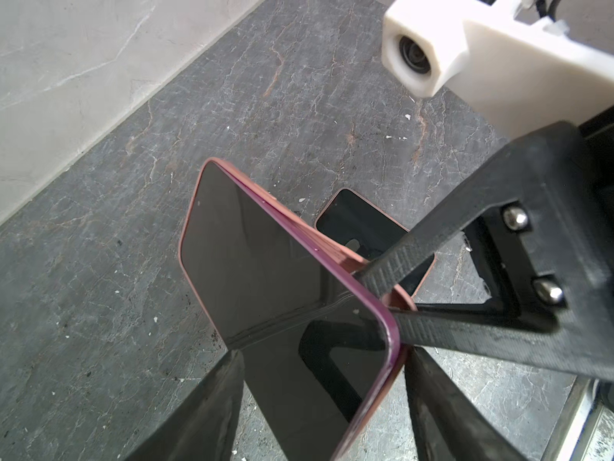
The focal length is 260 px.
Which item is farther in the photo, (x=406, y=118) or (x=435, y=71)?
(x=406, y=118)

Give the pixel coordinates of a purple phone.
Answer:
(275, 271)

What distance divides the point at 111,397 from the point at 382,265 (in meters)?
0.383

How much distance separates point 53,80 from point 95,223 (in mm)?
202

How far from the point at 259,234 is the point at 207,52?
1.678 ft

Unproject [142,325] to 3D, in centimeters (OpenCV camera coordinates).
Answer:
(-20.6, 11.1, 34.5)

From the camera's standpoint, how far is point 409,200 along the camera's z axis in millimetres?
346

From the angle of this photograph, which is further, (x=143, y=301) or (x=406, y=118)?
(x=406, y=118)

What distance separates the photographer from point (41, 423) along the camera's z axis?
328mm

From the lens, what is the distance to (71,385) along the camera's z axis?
0.336 m

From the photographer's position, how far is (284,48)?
46.7cm

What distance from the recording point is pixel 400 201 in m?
0.348

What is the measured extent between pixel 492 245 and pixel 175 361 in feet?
1.160

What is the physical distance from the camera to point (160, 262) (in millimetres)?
368

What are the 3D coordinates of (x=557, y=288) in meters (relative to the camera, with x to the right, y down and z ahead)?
(0.075, 0.016, 0.073)

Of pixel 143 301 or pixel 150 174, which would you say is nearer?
pixel 143 301

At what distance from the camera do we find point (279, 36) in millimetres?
478

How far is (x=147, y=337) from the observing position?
1.117 feet
